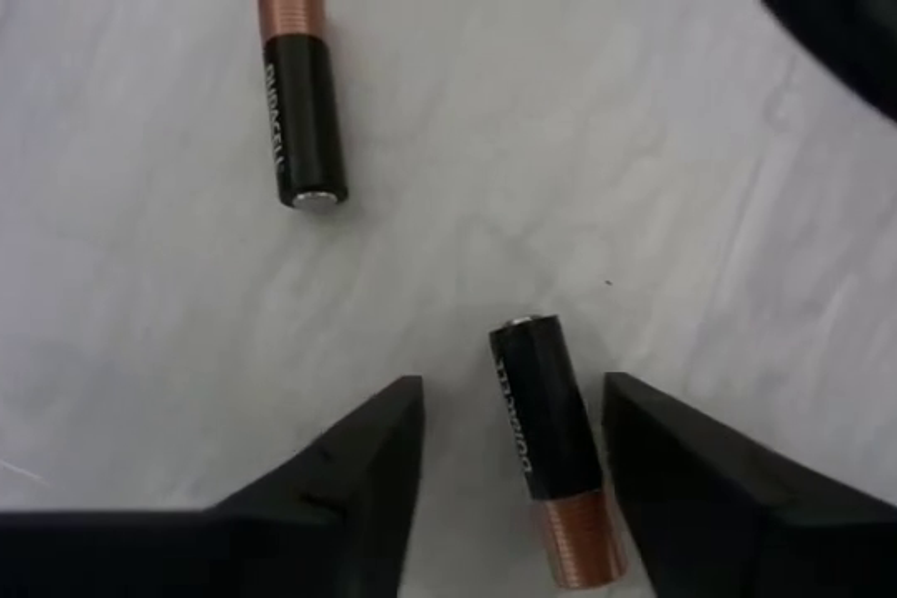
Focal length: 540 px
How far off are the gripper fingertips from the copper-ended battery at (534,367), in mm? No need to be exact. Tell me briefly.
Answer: Looks like 17 mm.
